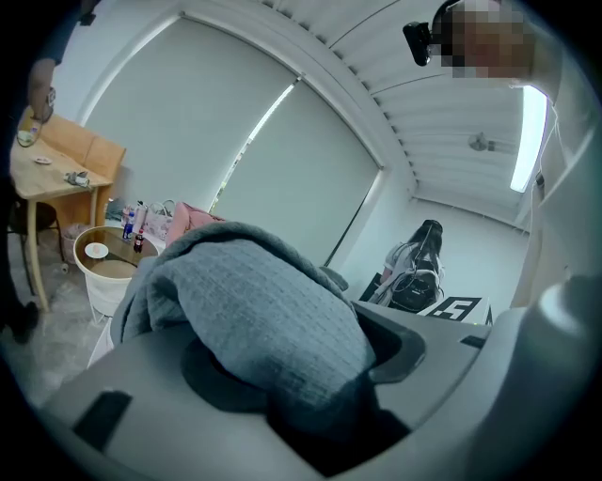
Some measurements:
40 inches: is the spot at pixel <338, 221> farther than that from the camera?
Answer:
Yes
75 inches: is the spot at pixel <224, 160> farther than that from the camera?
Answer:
No
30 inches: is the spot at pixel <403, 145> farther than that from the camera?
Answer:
Yes
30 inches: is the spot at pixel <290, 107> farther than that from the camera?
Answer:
Yes
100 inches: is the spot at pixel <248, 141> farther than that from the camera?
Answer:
No
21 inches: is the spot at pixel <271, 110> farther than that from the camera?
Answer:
Yes
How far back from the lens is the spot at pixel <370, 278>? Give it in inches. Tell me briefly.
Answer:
It's about 101.4 inches away.
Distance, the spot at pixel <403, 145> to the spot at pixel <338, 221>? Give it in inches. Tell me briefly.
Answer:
Around 63.5 inches, point to point.
